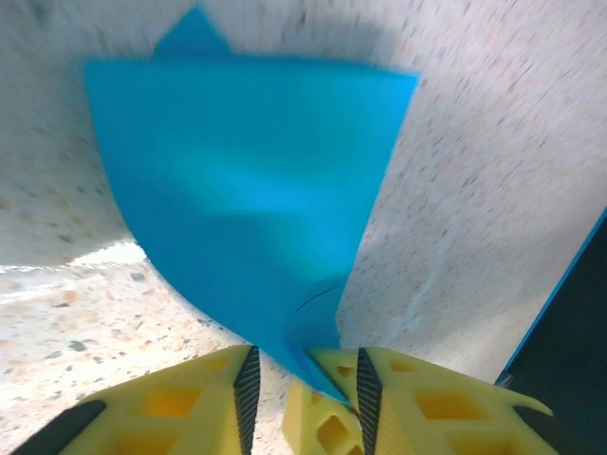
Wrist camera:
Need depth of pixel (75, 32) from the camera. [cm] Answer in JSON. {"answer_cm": 7.5}
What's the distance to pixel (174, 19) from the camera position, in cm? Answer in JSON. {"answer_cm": 8.4}
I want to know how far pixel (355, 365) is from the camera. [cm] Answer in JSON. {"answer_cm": 14.2}
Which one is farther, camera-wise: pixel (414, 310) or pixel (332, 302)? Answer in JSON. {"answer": "pixel (414, 310)"}
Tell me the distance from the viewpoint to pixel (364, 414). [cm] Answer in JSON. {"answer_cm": 9.0}
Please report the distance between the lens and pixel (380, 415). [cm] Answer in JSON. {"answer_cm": 7.2}
